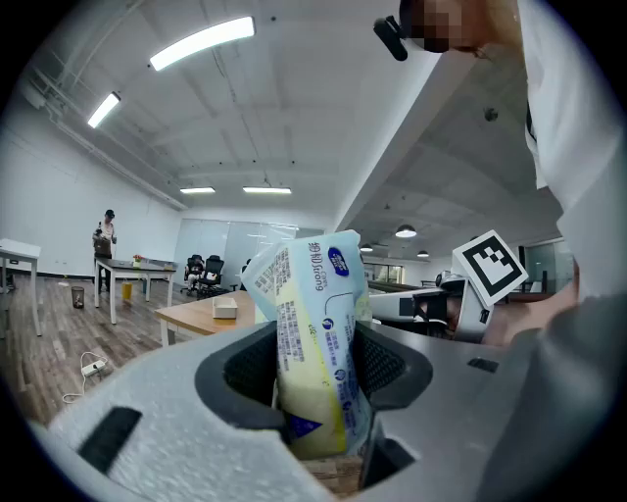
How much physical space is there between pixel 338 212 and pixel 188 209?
17.714 ft

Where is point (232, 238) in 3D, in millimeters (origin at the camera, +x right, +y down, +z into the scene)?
(-2598, -374, 4424)

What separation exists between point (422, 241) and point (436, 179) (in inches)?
157.59

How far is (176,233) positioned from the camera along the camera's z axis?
14.092 ft

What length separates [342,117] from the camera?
215.7 cm

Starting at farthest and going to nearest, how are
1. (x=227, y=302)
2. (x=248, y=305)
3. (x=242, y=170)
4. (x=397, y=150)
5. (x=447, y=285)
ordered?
(x=242, y=170) → (x=397, y=150) → (x=248, y=305) → (x=227, y=302) → (x=447, y=285)

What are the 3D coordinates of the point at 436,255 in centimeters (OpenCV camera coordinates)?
(605.7, 25.0, 606.3)

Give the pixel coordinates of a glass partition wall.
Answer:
(235, 241)

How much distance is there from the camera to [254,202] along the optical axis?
4.67 metres

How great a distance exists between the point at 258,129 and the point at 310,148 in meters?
1.24

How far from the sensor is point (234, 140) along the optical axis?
277.7cm

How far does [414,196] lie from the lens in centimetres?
378.3

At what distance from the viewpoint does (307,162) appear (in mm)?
3539

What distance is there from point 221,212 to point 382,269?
6832mm

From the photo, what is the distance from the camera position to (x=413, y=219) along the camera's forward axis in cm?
484.0

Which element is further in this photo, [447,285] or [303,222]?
[303,222]

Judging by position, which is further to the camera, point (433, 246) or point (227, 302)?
point (433, 246)

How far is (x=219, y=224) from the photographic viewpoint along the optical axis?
176.80 inches
